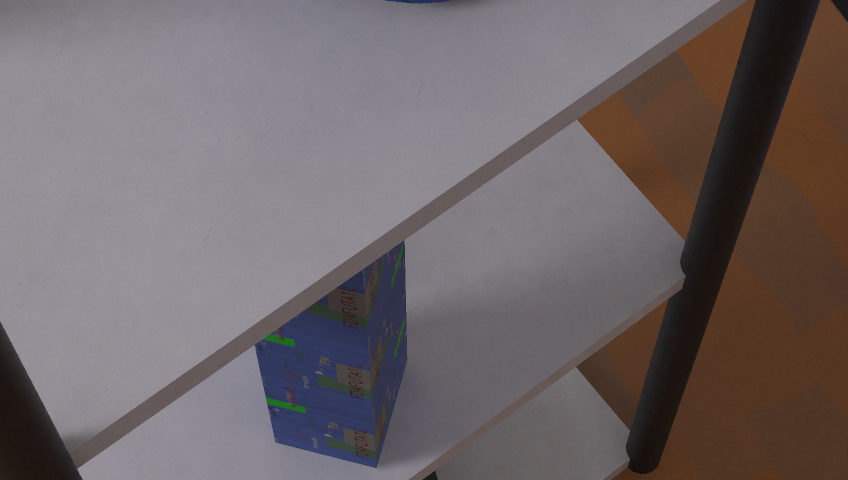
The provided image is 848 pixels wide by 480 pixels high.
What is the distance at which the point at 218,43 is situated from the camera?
0.58 m

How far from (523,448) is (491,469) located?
0.02 meters

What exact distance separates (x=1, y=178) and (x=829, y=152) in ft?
2.10

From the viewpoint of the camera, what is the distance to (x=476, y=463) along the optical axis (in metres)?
1.02

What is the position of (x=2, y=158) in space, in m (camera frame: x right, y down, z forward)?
(-0.115, -0.022, 0.563)

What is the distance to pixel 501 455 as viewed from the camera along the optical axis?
3.362 ft

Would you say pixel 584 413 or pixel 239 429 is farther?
pixel 584 413

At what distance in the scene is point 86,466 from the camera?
77.5cm

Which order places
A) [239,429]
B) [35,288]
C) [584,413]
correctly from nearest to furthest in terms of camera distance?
[35,288] → [239,429] → [584,413]

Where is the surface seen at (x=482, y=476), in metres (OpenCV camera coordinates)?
(0.029, 0.117, 1.020)

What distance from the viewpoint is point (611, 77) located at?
57.4cm

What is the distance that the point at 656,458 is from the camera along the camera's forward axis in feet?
3.33

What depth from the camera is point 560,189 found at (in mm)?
821

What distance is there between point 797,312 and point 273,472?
15.36 inches

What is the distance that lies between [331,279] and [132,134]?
0.225 ft

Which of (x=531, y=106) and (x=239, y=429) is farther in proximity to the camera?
(x=239, y=429)

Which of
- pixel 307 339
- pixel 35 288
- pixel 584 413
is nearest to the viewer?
pixel 35 288

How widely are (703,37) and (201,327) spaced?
0.64m

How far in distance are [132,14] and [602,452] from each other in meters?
0.51

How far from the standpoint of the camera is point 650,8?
0.58 metres

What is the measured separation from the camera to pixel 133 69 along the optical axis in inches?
22.58

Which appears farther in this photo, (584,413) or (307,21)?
(584,413)

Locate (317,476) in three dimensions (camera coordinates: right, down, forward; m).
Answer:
(-0.040, 0.089, 0.774)
